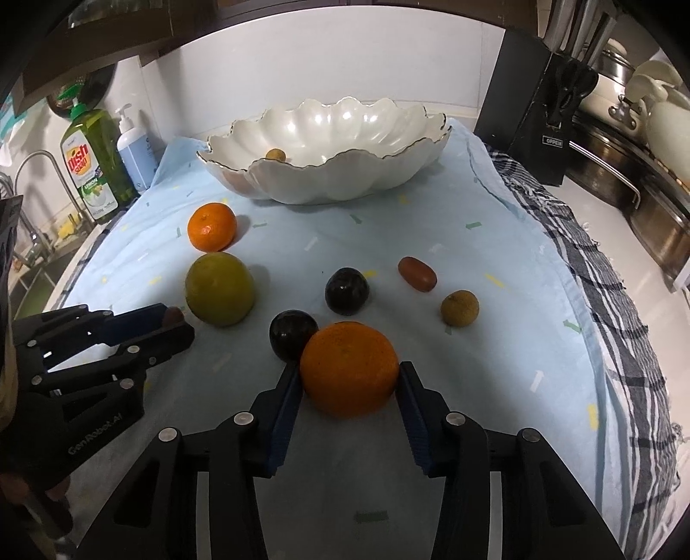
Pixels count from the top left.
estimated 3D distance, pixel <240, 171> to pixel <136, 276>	150 millimeters
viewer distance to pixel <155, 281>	196 millimeters
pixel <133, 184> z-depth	339 millimeters
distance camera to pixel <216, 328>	162 millimeters
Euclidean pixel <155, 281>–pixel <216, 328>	101 millimeters
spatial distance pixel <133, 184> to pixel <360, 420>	533 millimeters
